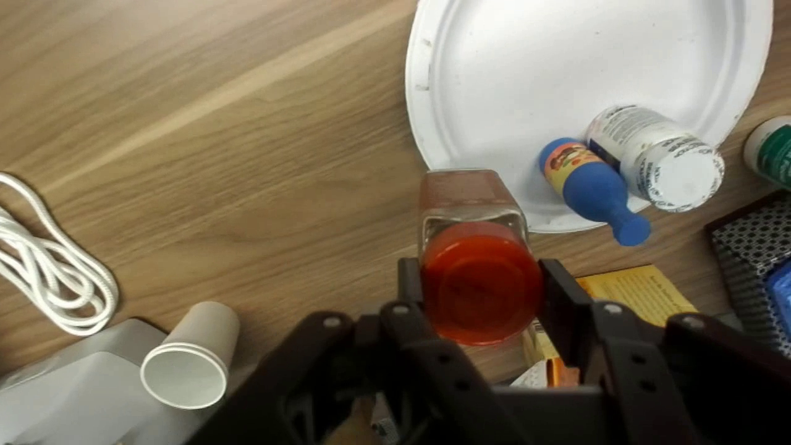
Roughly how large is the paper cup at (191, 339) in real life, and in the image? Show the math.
Real size ≈ 8.0 cm
Endpoints: (177, 407), (199, 303)
Size in pixels = √((199 - 177)² + (407 - 303)²) = 106 px
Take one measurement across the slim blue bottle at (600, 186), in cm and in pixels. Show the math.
Real size ≈ 3.1 cm
Endpoints: (578, 213), (614, 171)
Size in pixels = √((614 - 578)² + (213 - 171)²) = 55 px
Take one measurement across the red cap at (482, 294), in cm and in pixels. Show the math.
Real size ≈ 4.4 cm
Endpoints: (477, 222), (487, 344)
Size in pixels = √((487 - 477)² + (344 - 222)²) = 122 px
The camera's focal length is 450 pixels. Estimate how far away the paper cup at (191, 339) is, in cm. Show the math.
Distance = focal length × real size / size in pixels = 450 × 8.0 / 106 = 34.0 cm
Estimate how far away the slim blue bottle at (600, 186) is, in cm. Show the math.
Distance = focal length × real size / size in pixels = 450 × 3.1 / 55 = 25.4 cm
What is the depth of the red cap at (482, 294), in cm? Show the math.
Distance = focal length × real size / size in pixels = 450 × 4.4 / 122 = 16.2 cm
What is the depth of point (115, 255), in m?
0.36
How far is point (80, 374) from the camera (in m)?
0.33
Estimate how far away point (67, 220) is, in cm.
34.5
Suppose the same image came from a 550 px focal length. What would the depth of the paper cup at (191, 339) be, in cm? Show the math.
Distance = focal length × real size / size in pixels = 550 × 8.0 / 106 = 41.5 cm
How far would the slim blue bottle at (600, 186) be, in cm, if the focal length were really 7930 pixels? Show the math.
Distance = focal length × real size / size in pixels = 7930 × 3.1 / 55 = 447.0 cm
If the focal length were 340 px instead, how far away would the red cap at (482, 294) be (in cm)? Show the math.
Distance = focal length × real size / size in pixels = 340 × 4.4 / 122 = 12.3 cm
